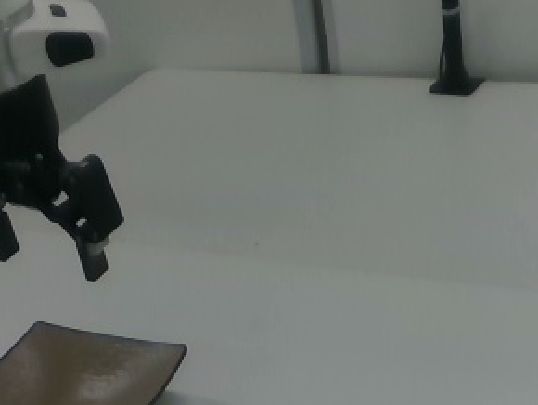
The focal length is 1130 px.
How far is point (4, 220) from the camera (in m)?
0.91
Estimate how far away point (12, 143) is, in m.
0.80
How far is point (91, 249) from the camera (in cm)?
86.3
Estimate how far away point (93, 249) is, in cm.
86.2
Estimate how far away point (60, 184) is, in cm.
85.2
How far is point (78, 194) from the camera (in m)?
0.82
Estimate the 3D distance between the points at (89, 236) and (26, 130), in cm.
9.5
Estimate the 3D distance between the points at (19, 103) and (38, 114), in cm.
1.9
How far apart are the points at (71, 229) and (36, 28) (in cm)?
15.5
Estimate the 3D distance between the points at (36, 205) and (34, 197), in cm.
0.7
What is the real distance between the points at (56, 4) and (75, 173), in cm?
12.0
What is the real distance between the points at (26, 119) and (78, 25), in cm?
7.7
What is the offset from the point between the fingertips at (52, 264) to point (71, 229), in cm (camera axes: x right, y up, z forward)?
2.7, 2.4, -5.8
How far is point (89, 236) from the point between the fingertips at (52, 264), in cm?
7.0
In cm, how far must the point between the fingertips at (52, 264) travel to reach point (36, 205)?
7.6
